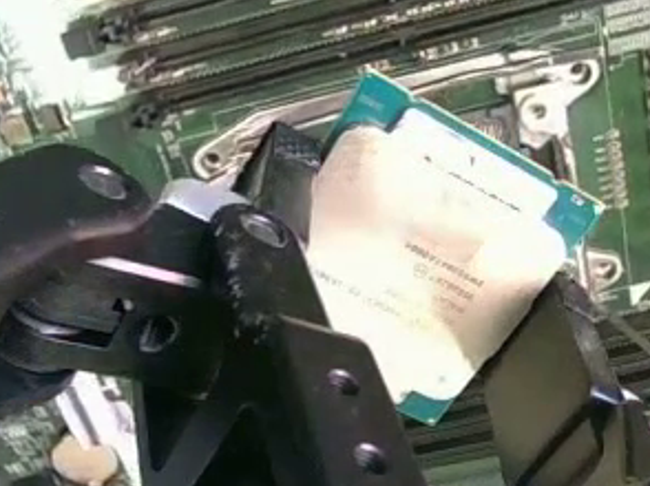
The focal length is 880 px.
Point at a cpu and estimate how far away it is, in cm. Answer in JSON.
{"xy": [438, 268], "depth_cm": 14.5}
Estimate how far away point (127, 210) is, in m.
0.104
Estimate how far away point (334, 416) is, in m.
0.083
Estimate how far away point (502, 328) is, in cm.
15.1
